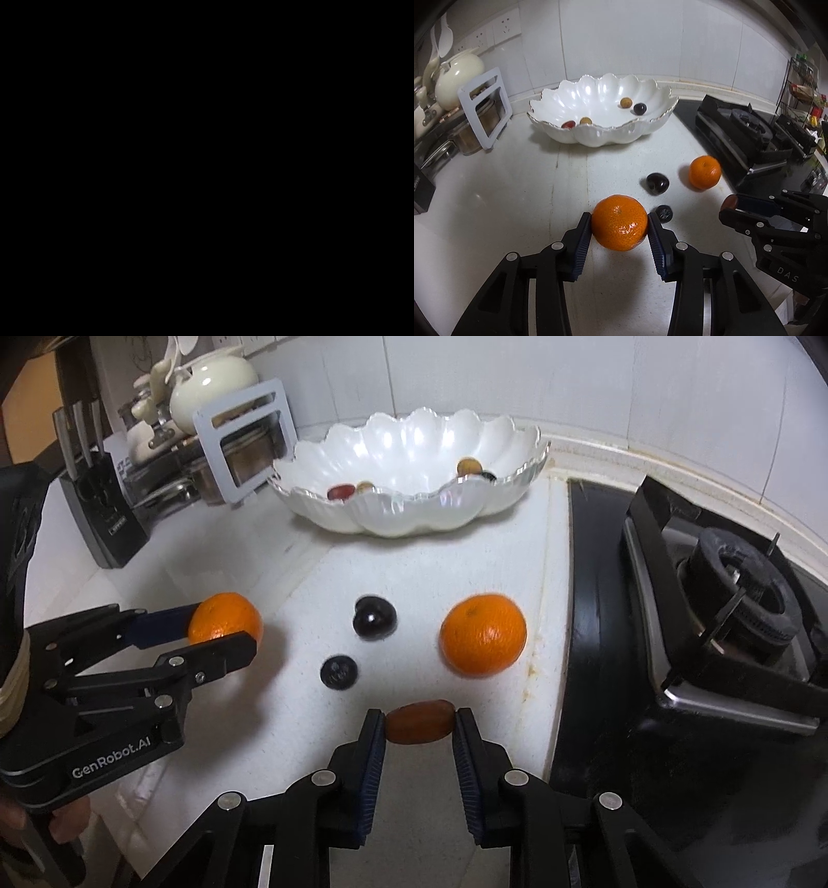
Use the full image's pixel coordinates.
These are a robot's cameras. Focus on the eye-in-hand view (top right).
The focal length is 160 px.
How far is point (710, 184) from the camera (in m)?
0.182
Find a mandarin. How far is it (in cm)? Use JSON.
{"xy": [620, 222], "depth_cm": 10.5}
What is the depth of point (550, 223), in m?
0.174
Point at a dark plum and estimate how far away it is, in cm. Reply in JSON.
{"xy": [657, 182], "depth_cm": 18.7}
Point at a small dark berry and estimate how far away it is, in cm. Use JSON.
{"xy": [664, 213], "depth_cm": 16.8}
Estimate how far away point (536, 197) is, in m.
0.198
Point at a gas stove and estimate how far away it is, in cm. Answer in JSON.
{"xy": [751, 134], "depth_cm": 23.1}
